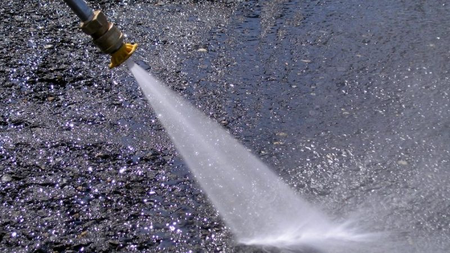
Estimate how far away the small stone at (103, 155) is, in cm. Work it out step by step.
Endpoints: (95, 155), (109, 156)
True size: about 7.8 cm
Size in the image = sqrt((109 - 95)^2 + (156 - 155)^2) = 14 px
Focal length: about 500 px
Distance = focal length * true size / size in the image = 500 * 7.8 / 14 = 278.6 cm
